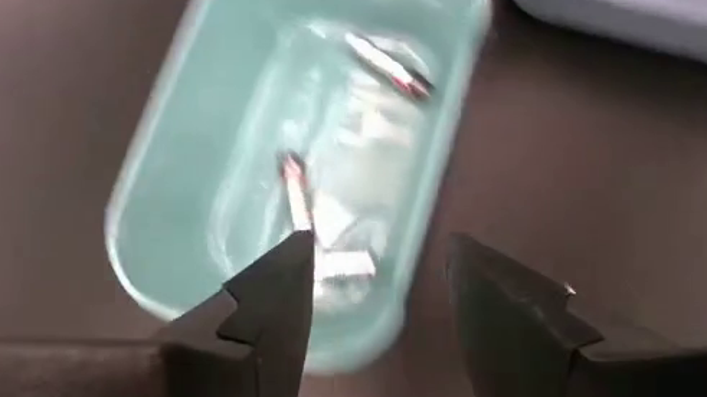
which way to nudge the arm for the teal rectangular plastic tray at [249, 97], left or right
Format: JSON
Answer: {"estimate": "left"}
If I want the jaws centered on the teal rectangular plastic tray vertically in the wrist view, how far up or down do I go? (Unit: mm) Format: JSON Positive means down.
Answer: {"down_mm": -16}
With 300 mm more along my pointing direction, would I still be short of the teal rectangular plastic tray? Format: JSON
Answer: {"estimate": false}
